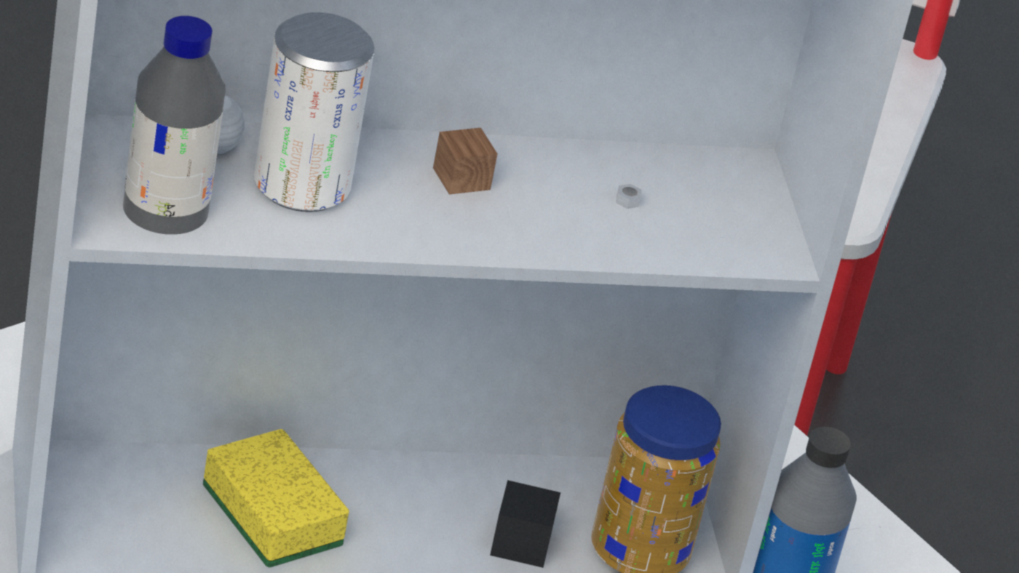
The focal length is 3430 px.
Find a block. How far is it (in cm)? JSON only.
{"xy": [465, 161], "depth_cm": 232.4}
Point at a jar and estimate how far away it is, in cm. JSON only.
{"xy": [656, 481], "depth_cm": 244.1}
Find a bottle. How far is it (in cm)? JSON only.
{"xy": [810, 509], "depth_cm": 243.7}
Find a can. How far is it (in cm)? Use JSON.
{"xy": [313, 111], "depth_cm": 224.0}
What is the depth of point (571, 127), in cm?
240.8
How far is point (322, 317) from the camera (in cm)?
248.4
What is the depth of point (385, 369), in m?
2.52
